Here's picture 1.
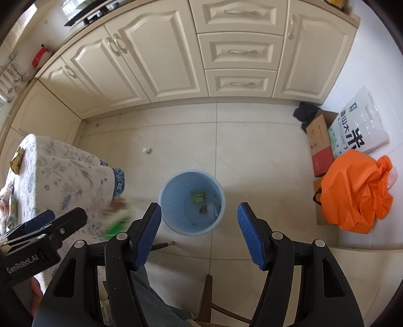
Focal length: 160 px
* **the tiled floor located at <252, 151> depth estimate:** 82.5 centimeters
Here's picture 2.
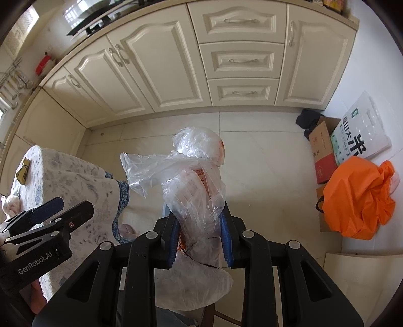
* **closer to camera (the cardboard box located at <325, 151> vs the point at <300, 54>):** the point at <300, 54>
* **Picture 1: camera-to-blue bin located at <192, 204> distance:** 74.9 centimeters
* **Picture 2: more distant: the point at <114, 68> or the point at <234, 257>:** the point at <114, 68>
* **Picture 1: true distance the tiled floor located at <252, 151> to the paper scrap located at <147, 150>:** 62.4 centimeters
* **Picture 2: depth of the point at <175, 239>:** 8.3 centimeters
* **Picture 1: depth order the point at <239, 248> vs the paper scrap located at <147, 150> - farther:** the paper scrap located at <147, 150>
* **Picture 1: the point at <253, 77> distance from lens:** 71.1 centimeters
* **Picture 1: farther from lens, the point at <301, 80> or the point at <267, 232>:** the point at <301, 80>
